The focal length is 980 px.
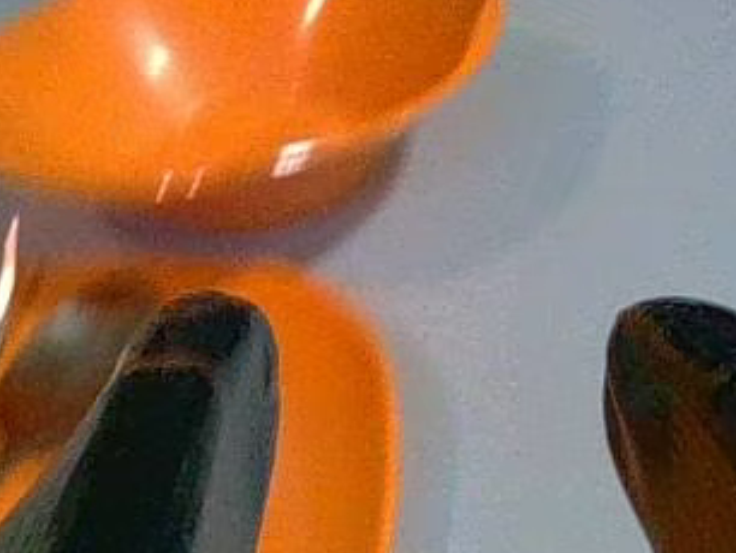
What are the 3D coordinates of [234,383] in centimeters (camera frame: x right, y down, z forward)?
(-1.1, 0.9, 8.1)

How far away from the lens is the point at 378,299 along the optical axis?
0.28 meters

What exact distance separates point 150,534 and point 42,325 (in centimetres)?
22.6

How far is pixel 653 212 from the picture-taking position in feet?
0.97

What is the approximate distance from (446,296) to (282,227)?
0.211ft

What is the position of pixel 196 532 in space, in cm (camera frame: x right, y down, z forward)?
(-1.1, 1.7, 6.5)

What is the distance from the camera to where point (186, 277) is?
0.920 feet

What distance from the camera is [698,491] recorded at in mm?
80

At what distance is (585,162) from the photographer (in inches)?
12.64

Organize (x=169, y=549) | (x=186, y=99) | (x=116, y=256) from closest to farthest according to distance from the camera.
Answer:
(x=169, y=549) < (x=116, y=256) < (x=186, y=99)

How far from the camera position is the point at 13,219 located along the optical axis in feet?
1.12

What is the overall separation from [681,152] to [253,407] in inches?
10.15

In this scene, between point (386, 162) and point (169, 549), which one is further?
point (386, 162)

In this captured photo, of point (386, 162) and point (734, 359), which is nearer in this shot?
point (734, 359)

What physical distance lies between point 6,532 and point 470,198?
25.7cm

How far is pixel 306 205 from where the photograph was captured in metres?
0.30

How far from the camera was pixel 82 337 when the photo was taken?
10.52 inches

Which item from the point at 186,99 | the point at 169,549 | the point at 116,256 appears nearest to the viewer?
the point at 169,549

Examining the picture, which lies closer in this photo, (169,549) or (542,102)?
(169,549)

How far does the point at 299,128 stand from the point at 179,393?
292 millimetres

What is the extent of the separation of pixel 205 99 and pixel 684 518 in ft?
1.06

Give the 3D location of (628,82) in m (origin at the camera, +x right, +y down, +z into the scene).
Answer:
(0.096, -0.071, 0.358)

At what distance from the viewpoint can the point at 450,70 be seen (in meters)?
0.28
